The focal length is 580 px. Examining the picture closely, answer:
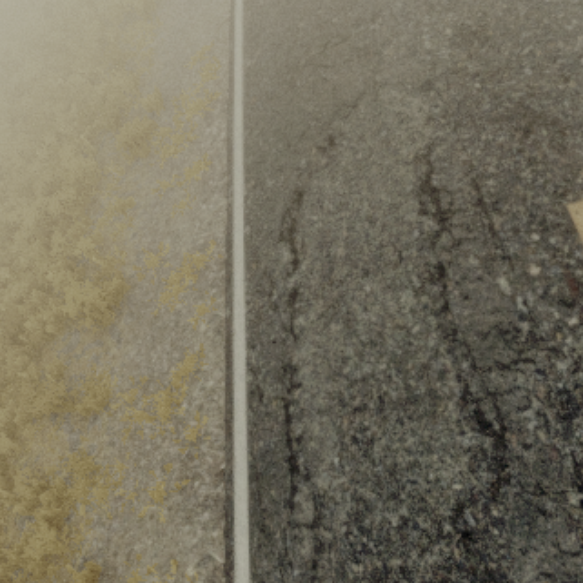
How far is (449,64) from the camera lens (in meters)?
7.78

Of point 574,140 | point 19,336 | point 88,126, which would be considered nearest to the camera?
point 574,140

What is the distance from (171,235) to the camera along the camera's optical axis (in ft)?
29.0

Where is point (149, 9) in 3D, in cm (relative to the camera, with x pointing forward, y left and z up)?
(1345, 337, 657)

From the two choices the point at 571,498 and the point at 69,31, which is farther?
the point at 69,31

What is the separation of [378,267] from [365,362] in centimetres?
113

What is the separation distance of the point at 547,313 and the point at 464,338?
701 millimetres

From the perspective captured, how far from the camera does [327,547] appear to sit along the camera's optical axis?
206 inches

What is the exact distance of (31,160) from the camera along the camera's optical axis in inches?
478

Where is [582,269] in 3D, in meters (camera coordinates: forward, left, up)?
(5.66, -2.48, 0.18)

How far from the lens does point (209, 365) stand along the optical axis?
7119 millimetres

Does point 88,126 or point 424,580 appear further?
point 88,126

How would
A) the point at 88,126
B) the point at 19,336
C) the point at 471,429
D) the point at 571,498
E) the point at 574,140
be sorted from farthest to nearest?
the point at 88,126, the point at 19,336, the point at 574,140, the point at 471,429, the point at 571,498

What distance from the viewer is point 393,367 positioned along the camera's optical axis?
5.90 meters

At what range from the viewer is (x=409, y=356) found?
588cm

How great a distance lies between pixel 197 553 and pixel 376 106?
19.3ft

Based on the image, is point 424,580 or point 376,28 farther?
point 376,28

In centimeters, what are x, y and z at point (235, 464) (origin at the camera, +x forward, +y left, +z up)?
(611, 62, -184)

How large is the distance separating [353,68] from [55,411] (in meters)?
6.36

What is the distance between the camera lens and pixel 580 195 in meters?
6.07

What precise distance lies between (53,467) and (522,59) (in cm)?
757

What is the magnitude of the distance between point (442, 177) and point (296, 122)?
260 centimetres

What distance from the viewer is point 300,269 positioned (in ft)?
23.3
